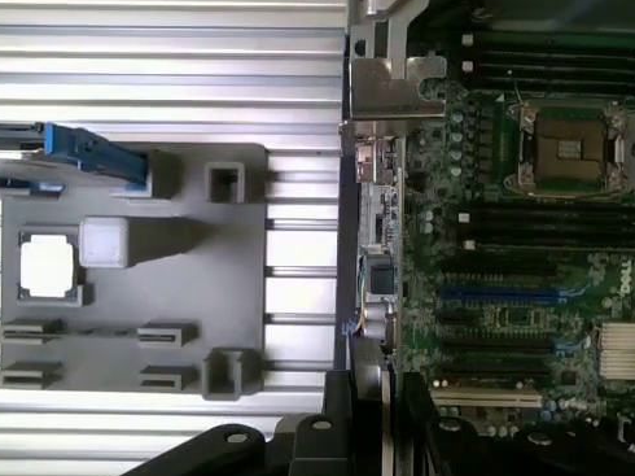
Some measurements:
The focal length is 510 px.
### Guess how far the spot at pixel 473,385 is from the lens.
40.1 centimeters

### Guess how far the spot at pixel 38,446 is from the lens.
43.9 centimeters

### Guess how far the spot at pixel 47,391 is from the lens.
43.7 centimeters

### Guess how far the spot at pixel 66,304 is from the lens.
41.6 centimeters

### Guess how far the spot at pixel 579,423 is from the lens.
39.6 centimeters

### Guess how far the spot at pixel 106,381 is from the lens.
42.7 centimeters

